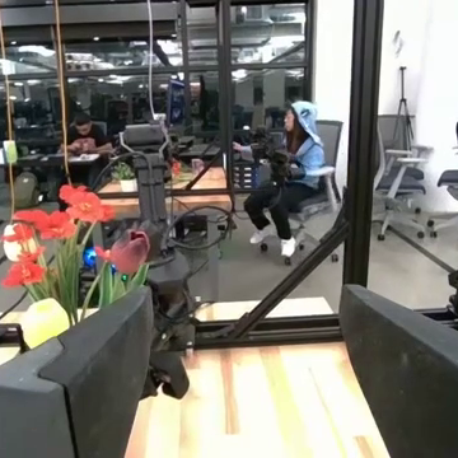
does the dark maroon tulip at x=131, y=247 fall within 5in of gripper tips
(Y/N)
N
